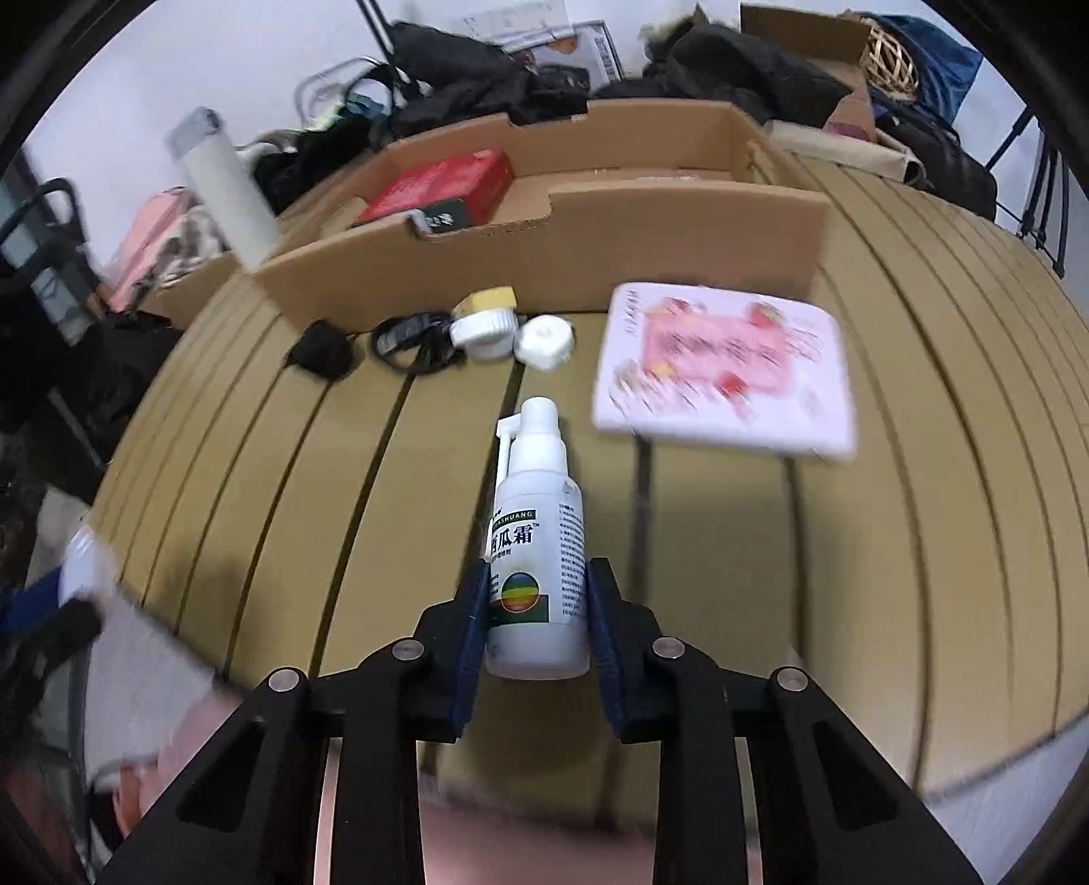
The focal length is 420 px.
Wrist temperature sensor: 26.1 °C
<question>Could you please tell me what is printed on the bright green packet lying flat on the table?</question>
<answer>The packet lying flat on the table is actually pink and white, with red fruit pictures and writing on it.</answer>
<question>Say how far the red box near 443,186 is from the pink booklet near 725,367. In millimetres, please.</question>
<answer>242 millimeters</answer>
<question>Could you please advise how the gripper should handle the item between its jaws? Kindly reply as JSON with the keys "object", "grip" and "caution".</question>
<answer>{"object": "white plastic bottle with a nozzle", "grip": "hold the body gently from both sides", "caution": "avoid squeezing hard or knocking the nozzle"}</answer>
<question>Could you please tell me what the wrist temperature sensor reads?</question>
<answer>It reads 26.1 °C.</answer>
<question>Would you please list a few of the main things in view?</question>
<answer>Bottle, cardboard box, pink and white packet, slatted table, gripper jaws.</answer>
